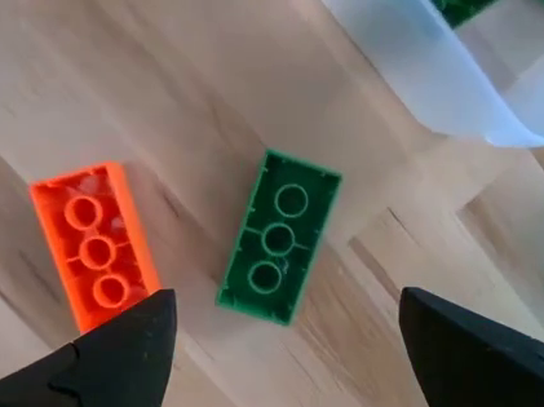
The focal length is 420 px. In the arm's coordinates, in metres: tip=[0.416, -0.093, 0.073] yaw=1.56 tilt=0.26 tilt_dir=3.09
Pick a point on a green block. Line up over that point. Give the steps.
Green block: at (279, 238)
Where the gripper would land: (277, 266)
Error right in the picture ~ 0.001 m
Error up in the picture ~ 0.011 m
Picture right, in the arm's axes = (cos(yaw), sin(yaw)) = (cos(1.56), sin(1.56)) = (0.011, 1.000)
Picture up, in the arm's axes = (-sin(yaw), cos(yaw)) = (-1.000, 0.011)
Move = error right * picture right + error up * picture up = 0.001 * (0.011, 1.000) + 0.011 * (-1.000, 0.011) = (-0.011, 0.001) m
Target = tip + move = (0.416, -0.093) + (-0.011, 0.001) = (0.405, -0.092) m
Length of the move = sqrt((-0.011)**2 + 0.001**2) = 0.011 m
Lined up to begin with (within 0.02 m)? 0.011 < 0.02, so yes
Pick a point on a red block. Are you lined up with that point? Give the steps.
Red block: at (94, 252)
Where the gripper would land: (277, 266)
Error right in the picture ~ -0.072 m
Error up in the picture ~ 0.005 m
Picture right, in the arm's axes = (cos(yaw), sin(yaw)) = (cos(1.56), sin(1.56)) = (0.011, 1.000)
Picture up, in the arm's axes = (-sin(yaw), cos(yaw)) = (-1.000, 0.011)
Move = error right * picture right + error up * picture up = -0.072 * (0.011, 1.000) + 0.005 * (-1.000, 0.011) = (-0.006, -0.072) m
Target = tip + move = (0.416, -0.093) + (-0.006, -0.072) = (0.410, -0.165) m
Length of the move = sqrt((-0.006)**2 + (-0.072)**2) = 0.072 m
Lined up (within 0.02 m)? 0.072 >= 0.02, so no
